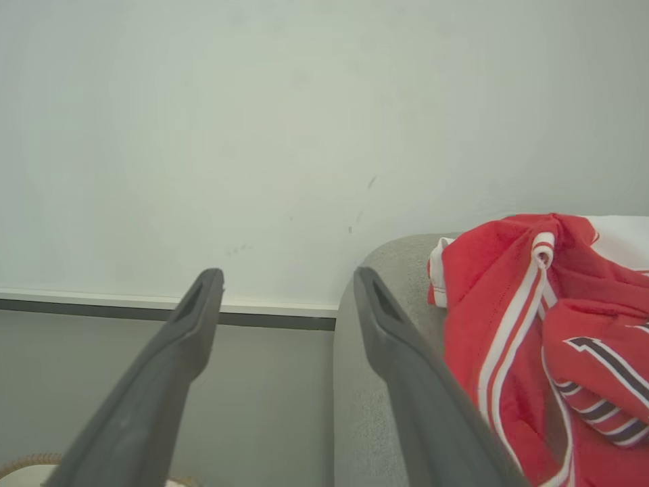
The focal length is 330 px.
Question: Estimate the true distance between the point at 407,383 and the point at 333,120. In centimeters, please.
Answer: about 45.2 cm

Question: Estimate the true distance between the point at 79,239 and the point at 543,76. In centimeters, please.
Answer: about 78.9 cm

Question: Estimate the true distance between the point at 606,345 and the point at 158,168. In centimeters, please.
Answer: about 56.7 cm

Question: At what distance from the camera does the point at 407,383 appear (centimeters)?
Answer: about 7.1 cm

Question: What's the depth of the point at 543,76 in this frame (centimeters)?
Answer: about 43.8 cm

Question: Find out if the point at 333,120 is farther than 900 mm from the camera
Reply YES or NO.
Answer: NO

